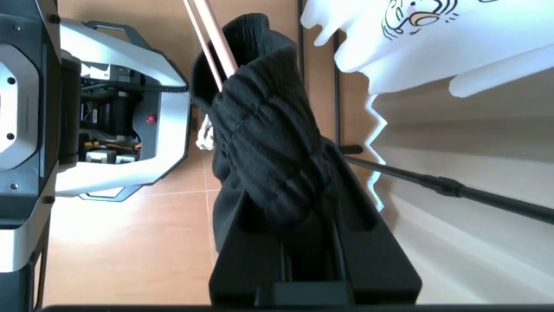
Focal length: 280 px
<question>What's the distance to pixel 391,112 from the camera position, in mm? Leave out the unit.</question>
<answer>1186</answer>
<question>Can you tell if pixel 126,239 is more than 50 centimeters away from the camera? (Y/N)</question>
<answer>Y.</answer>
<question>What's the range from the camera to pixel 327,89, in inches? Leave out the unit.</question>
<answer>50.4</answer>
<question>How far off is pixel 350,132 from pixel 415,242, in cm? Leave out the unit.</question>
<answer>54.4</answer>
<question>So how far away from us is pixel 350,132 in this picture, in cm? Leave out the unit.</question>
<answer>132.1</answer>
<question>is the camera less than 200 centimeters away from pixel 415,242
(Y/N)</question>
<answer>Y.</answer>
